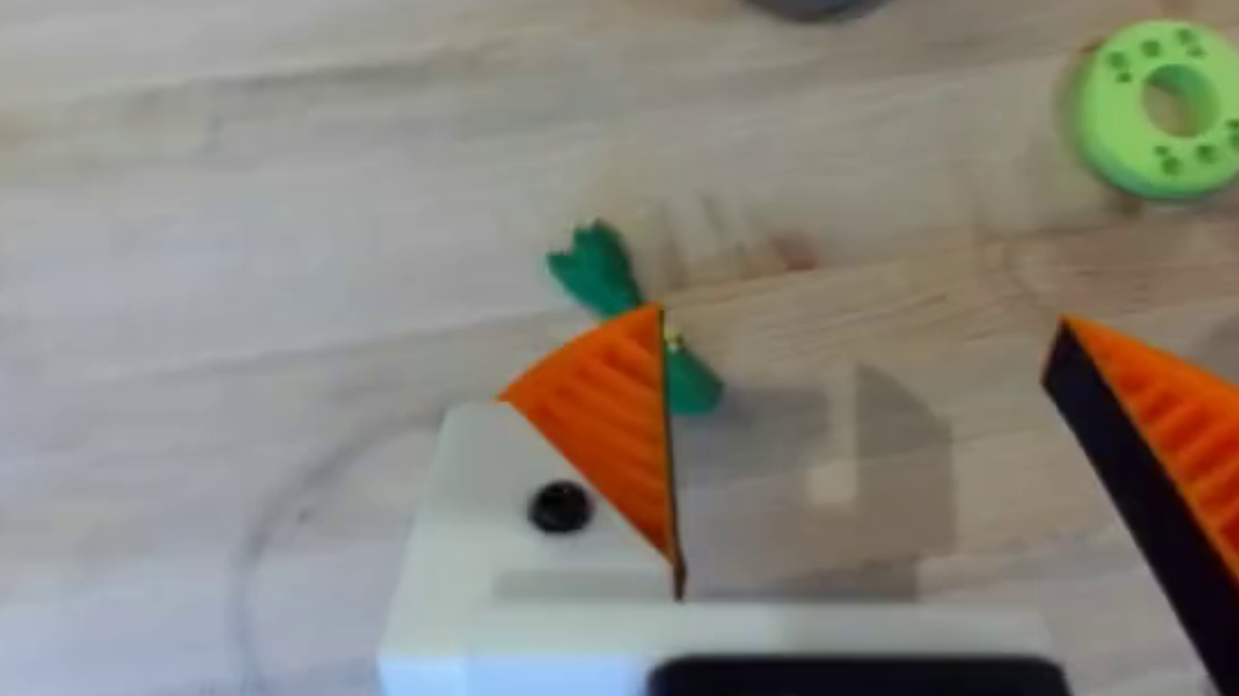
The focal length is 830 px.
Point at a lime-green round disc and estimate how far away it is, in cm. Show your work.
Position in the image: (1167, 53)
Opposite edges: (1169, 21), (1169, 197)
Apparent size = 197 - 21 = 176 px
Actual size ~ 8.9 cm
Distance = focal length * actual size / apparent size = 830 * 8.9 / 176 = 42.0 cm
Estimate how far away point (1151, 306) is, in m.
0.402
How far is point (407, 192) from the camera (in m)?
0.391
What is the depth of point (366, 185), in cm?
39.1
